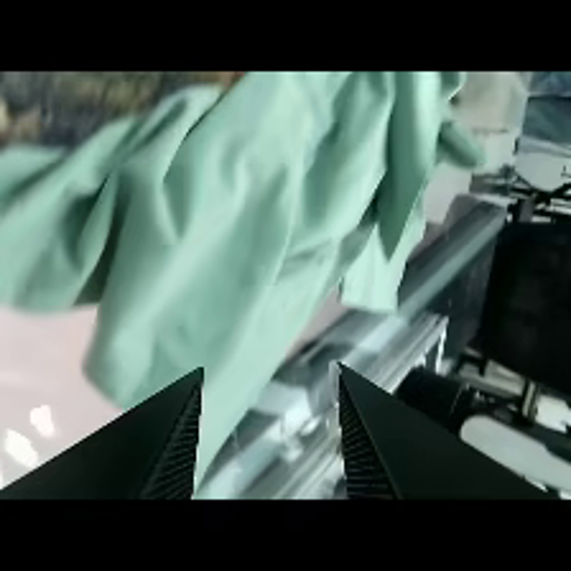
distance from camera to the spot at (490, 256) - 1.16 meters
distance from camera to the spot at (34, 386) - 0.30 meters
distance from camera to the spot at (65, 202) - 0.28 meters
